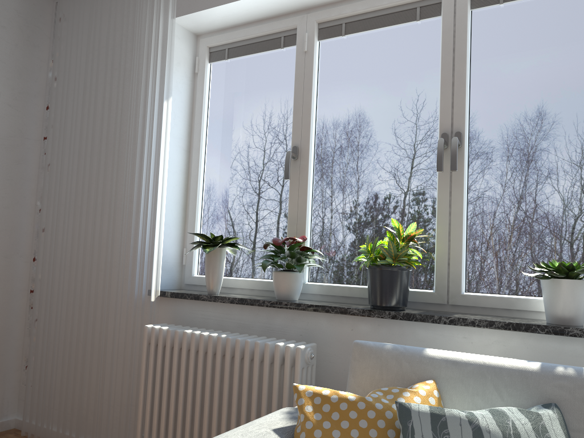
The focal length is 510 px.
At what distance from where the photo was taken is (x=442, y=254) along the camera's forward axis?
219cm

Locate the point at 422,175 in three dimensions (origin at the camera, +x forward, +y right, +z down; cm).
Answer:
(230, 59, -24)

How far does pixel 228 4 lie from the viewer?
104 inches

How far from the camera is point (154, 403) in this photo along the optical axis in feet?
7.70

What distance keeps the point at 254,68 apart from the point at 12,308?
211cm

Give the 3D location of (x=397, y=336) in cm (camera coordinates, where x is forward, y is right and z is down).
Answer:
(203, 43, 44)

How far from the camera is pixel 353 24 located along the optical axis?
2.54m

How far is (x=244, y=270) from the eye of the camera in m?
2.74

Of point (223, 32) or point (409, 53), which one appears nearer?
point (409, 53)

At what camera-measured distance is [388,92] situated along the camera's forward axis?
2.42 meters

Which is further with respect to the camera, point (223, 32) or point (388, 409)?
point (223, 32)

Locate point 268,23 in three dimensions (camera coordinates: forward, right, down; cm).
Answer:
(277, -13, -112)

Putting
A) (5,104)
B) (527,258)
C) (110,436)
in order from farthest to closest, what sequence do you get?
(5,104)
(110,436)
(527,258)

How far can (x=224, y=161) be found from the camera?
113 inches

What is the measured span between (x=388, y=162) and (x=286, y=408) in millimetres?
1239

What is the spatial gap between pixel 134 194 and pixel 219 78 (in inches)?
33.1

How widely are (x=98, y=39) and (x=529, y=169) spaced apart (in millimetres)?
2469

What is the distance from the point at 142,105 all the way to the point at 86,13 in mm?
846

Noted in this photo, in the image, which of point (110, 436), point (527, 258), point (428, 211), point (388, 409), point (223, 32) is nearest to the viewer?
point (388, 409)

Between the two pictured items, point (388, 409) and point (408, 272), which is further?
point (408, 272)

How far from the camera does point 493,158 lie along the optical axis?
2154 millimetres

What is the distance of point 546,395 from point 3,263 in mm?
3038

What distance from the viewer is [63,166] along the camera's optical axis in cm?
307
